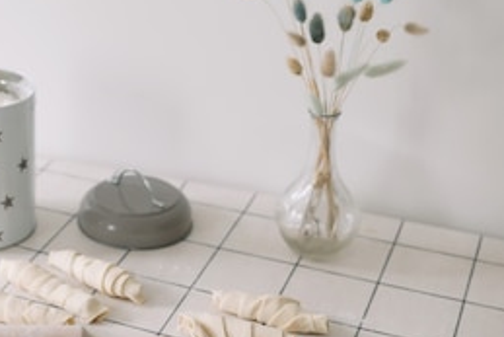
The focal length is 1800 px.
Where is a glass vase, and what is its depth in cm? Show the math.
Location: (318, 197)
Endpoints: (314, 254), (325, 115)
Apparent size = √((325 − 314)² + (254 − 115)²) = 139 px
Physical size ≈ 13.3 cm
Depth = focal length × physical size / apparent size = 1800 × 13.3 / 139 = 172.2 cm
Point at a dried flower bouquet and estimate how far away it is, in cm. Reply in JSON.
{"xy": [329, 78], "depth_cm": 182.6}
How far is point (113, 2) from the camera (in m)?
1.918
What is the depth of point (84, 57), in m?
1.949
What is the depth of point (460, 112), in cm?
178.8
